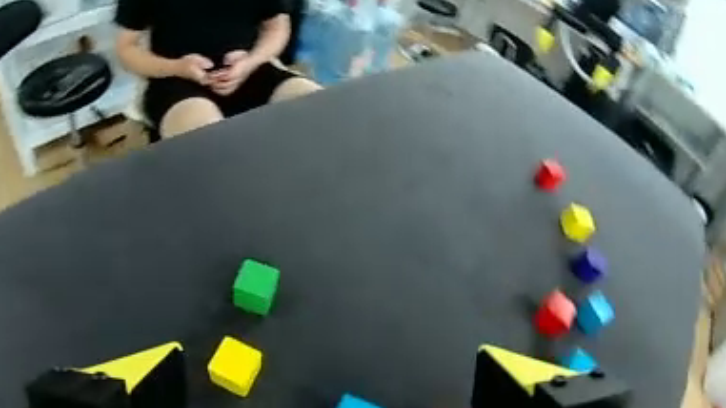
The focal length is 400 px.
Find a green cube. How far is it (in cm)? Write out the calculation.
Location: (258, 277)
Opposite edges: (247, 309), (262, 264)
Span in the image = sqrt((262 - 247)^2 + (309 - 264)^2) = 47 px
Physical span ≈ 4.0 cm
Distance = focal length * physical span / span in the image = 400 * 4.0 / 47 = 34.0 cm
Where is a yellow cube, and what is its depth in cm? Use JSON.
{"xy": [237, 363], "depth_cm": 26.5}
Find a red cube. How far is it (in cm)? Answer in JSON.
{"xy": [553, 319], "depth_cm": 34.2}
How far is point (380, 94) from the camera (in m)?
0.621
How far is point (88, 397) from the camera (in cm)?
6.2
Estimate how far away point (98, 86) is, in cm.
94.6
